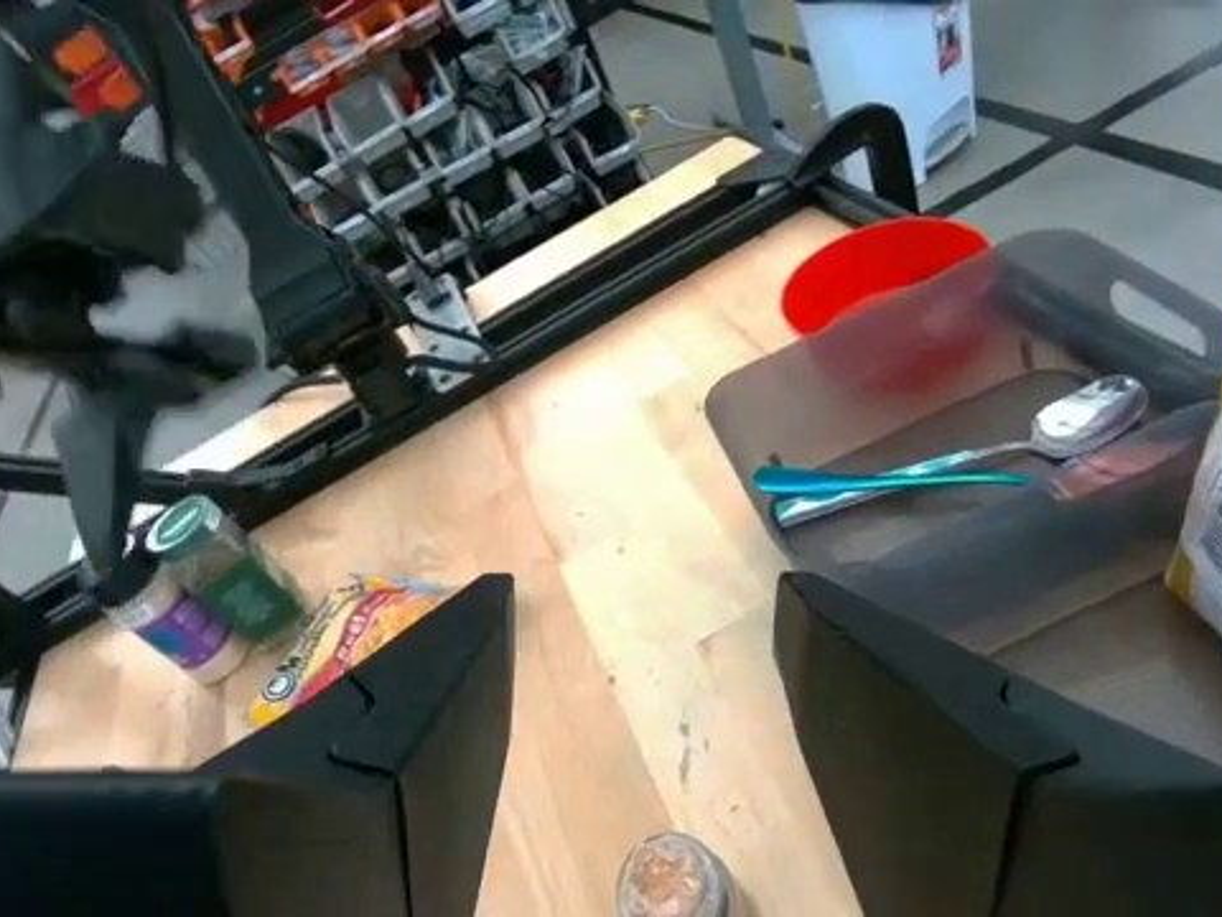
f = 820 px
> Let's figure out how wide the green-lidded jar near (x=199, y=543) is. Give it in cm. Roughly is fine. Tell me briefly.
A gripper closing on the green-lidded jar near (x=199, y=543) needs an opening of about 5 cm.
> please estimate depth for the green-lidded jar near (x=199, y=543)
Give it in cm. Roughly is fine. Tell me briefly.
Looking through the camera, the green-lidded jar near (x=199, y=543) is about 49 cm away.
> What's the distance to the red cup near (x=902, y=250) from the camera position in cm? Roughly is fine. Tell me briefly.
From the lens, the red cup near (x=902, y=250) is about 50 cm away.
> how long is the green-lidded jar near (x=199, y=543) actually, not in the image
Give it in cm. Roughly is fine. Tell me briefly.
The estimate for the length of the green-lidded jar near (x=199, y=543) is 11 cm.
